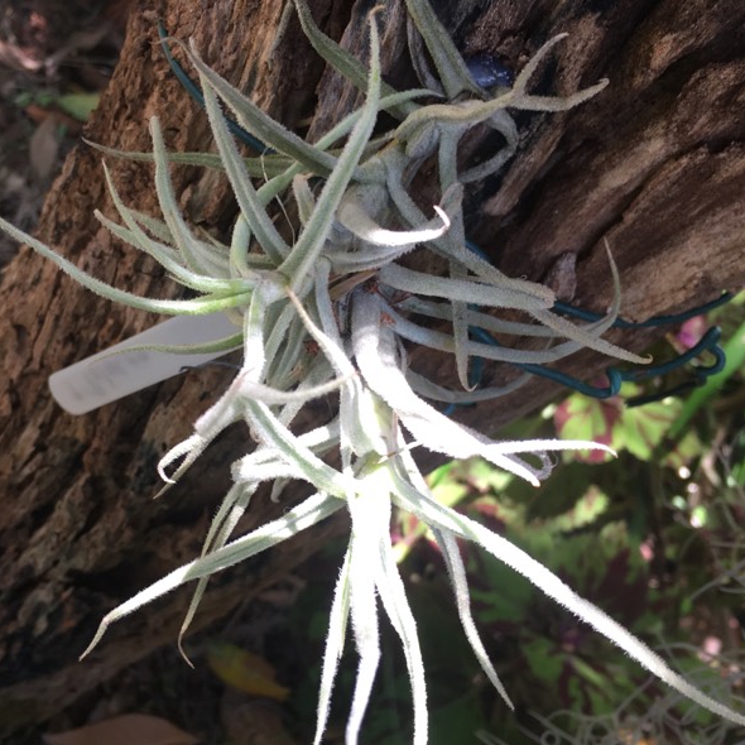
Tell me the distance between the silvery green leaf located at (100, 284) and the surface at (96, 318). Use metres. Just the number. 0.145
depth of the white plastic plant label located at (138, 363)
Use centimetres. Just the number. 51.5
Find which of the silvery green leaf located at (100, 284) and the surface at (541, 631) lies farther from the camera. surface at (541, 631)
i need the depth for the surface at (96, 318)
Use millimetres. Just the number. 547
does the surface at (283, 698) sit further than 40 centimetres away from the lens Yep
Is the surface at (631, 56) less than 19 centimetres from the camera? Nope
